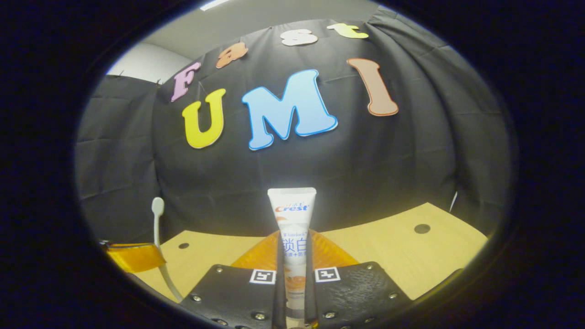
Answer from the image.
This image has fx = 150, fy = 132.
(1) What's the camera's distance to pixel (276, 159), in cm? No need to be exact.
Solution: 54 cm
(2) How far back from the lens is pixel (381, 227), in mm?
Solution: 383 mm
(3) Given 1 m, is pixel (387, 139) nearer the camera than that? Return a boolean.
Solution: true
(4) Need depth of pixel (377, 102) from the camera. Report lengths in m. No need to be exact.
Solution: 0.42 m
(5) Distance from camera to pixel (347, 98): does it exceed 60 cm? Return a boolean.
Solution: false
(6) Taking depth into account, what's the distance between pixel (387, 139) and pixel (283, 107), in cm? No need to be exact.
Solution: 41 cm
